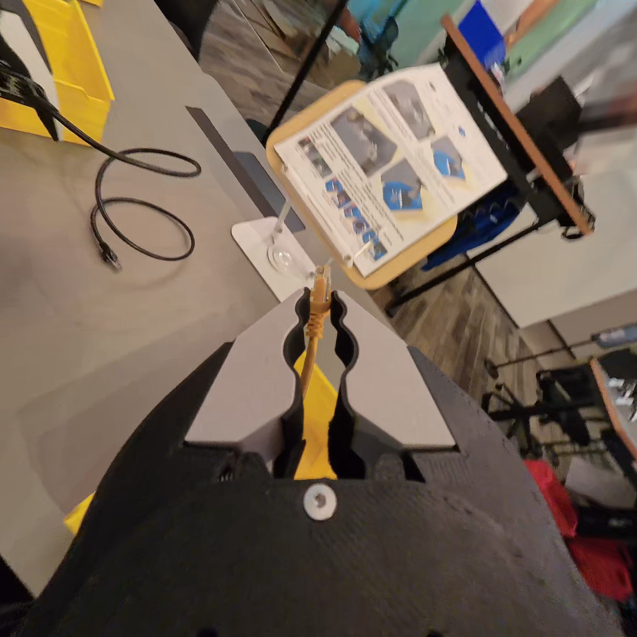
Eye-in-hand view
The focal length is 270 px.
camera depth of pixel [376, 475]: 6 centimeters.
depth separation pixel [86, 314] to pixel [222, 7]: 224 centimeters.
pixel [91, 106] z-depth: 40 centimeters.
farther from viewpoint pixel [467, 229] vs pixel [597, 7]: Pixel [597, 7].
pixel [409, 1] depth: 421 centimeters.
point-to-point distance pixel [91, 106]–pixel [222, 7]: 354 centimeters.
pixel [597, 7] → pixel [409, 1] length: 308 centimeters.
